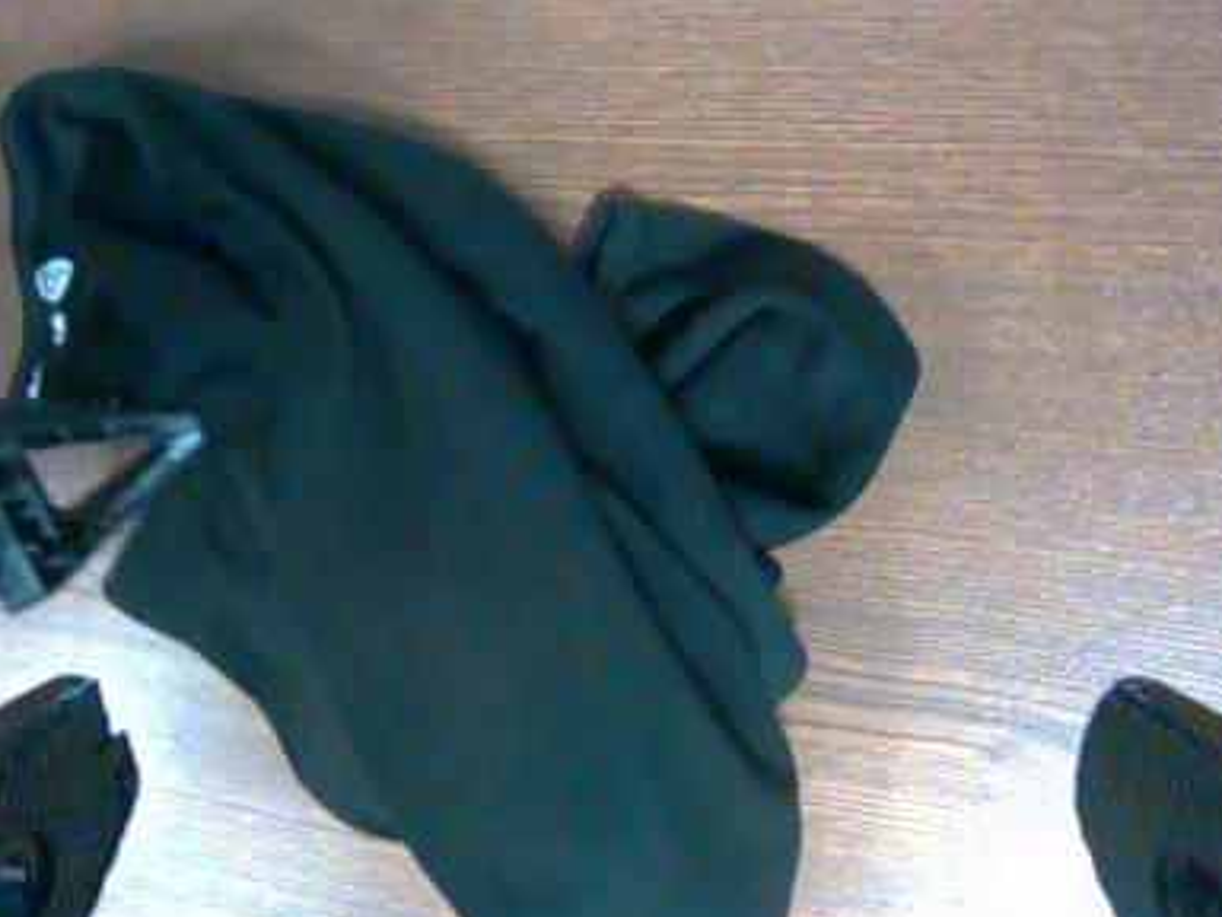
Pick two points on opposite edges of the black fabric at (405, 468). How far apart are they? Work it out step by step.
Real size ≈ 24.1 cm
Opposite edges: (325, 800), (477, 172)
Size in the image = sqrt((477 - 325)^2 + (800 - 172)^2) = 646 px
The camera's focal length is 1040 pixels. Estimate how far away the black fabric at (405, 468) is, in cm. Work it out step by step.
Distance = focal length * real size / size in the image = 1040 * 24.1 / 646 = 38.8 cm
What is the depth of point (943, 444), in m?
0.345
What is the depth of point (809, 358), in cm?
35.3
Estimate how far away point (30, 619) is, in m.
0.441
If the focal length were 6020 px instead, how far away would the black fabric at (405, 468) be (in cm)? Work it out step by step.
Distance = focal length * real size / size in the image = 6020 * 24.1 / 646 = 224.6 cm
